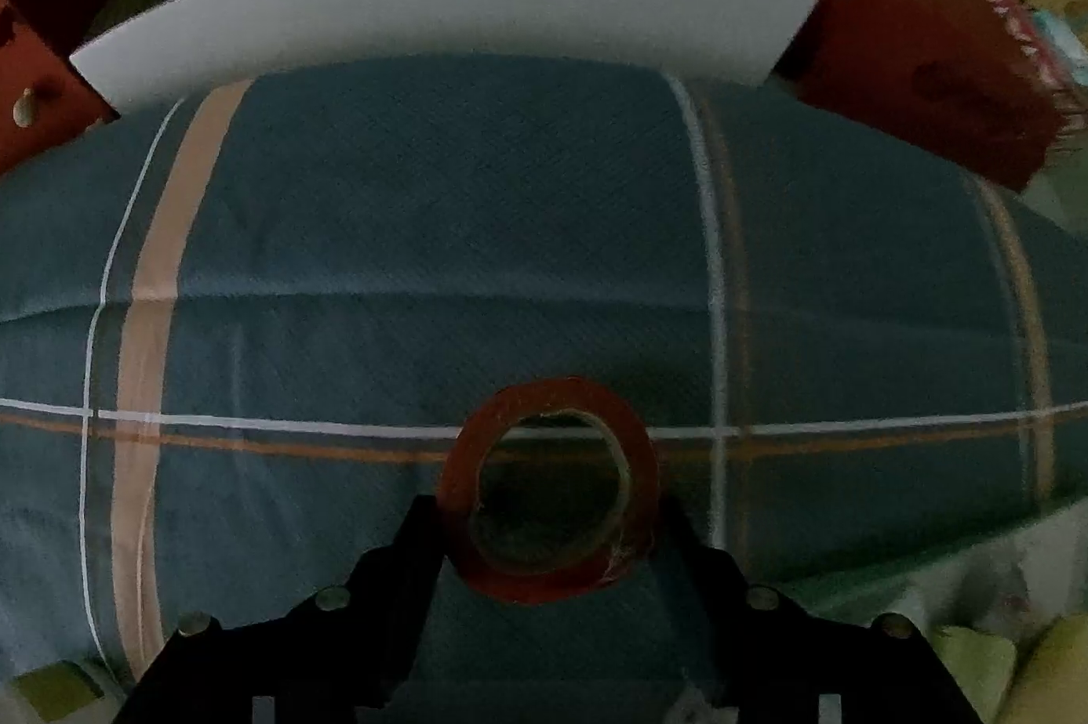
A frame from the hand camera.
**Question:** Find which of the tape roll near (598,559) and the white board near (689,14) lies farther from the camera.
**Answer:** The white board is further.

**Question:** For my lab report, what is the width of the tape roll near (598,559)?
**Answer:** Around 0.053 meters, I'd say.

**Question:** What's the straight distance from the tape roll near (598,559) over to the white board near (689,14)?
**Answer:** Looks like 0.232 meters.

